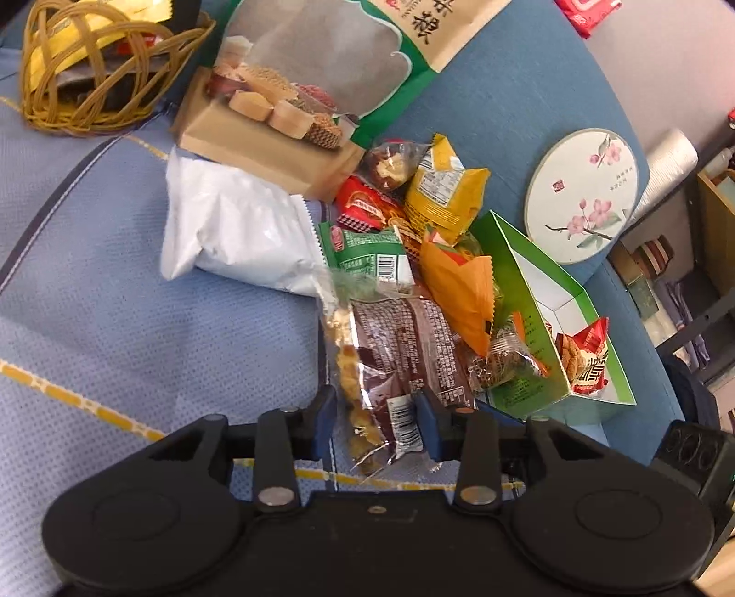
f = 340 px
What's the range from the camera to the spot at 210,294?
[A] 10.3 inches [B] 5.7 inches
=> [B]
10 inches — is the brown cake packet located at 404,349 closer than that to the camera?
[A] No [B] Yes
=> [B]
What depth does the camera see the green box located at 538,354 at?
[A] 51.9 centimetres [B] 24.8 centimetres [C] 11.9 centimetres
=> [B]
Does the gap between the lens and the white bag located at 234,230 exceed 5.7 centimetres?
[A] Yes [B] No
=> [A]
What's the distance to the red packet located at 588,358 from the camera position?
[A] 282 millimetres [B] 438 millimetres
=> [A]
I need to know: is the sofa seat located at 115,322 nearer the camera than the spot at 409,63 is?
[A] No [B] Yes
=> [B]
